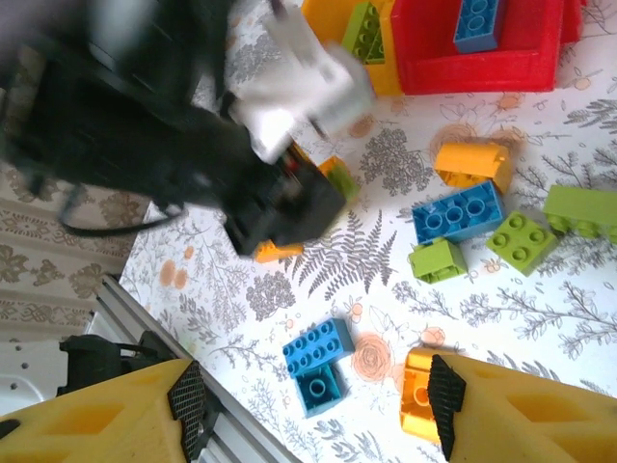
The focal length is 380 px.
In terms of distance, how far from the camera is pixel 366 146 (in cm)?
38.3

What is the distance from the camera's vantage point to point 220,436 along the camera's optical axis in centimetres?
40.4

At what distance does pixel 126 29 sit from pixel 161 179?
7.4 cm

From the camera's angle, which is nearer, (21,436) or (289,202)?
(21,436)

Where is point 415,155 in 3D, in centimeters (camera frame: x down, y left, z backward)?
(-6.9, -9.5, -34.3)

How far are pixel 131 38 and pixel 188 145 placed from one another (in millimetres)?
60

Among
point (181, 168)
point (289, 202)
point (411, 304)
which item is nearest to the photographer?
point (181, 168)

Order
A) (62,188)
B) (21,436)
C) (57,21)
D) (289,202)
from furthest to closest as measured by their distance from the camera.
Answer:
(62,188) → (289,202) → (57,21) → (21,436)

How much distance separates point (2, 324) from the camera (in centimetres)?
60.3

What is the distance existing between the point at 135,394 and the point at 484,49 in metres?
0.355

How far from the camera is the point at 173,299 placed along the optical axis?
532 millimetres

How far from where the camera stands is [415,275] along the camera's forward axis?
279 mm

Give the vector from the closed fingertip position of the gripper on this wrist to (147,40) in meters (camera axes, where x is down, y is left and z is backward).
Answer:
(-0.108, 0.064, -0.049)

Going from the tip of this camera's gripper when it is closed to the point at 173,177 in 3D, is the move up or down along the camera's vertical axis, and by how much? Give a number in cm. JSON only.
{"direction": "up", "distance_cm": 6.3}

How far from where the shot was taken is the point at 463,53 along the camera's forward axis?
0.326 m

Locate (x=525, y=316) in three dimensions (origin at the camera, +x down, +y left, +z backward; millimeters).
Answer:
(58, -146, -254)

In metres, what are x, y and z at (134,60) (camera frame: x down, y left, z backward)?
(-0.066, 0.069, -0.145)

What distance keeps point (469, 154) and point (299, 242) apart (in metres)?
0.141

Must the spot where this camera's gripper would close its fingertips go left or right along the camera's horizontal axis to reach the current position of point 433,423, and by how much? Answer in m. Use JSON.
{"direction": "right", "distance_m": 0.081}

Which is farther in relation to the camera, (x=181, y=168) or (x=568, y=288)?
(x=568, y=288)

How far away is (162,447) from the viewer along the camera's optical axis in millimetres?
71

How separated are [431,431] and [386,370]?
6.2cm

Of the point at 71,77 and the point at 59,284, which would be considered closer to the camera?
the point at 71,77

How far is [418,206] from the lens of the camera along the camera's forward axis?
30.0 cm

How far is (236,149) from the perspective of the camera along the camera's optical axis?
214mm

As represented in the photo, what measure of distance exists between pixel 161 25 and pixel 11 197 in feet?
1.946

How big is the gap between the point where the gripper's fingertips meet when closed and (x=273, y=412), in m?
0.311
